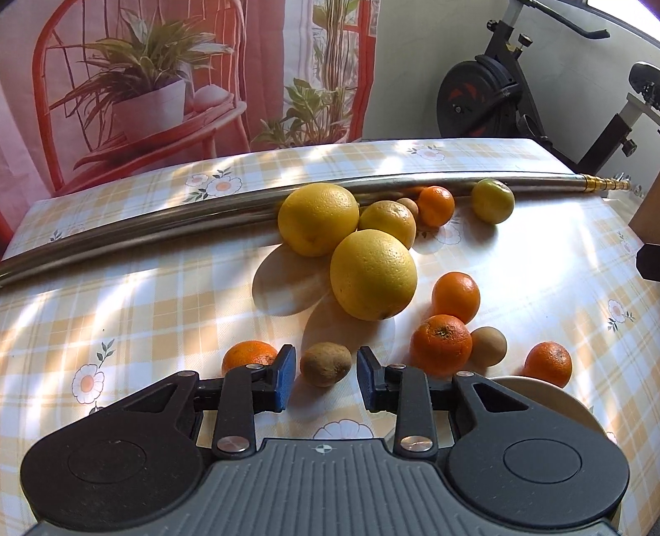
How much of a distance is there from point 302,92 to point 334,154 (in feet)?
1.447

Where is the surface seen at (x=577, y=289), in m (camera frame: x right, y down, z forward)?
(0.243, 0.018, 0.233)

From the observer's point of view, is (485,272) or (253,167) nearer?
(485,272)

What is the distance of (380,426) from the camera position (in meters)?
0.157

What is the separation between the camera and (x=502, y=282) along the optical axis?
235 mm

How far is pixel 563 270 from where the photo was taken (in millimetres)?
250

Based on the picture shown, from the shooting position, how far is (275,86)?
611 millimetres

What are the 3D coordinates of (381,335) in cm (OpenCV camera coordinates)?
(3.4, 4.4, 19.7)

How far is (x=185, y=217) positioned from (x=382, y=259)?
0.161 metres

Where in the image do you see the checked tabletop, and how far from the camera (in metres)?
[135, 305], 0.198 metres

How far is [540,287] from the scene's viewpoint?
0.764 ft

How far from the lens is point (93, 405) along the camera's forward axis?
0.143 metres

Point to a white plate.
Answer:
(551, 403)

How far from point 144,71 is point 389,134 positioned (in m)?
1.199

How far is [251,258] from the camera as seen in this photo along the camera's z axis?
0.235 meters

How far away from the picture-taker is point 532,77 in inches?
35.17

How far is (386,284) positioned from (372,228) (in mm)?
60

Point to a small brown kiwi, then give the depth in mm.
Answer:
[326, 364], 159 mm

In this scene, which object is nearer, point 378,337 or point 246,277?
point 378,337

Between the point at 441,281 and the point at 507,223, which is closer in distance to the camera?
the point at 441,281
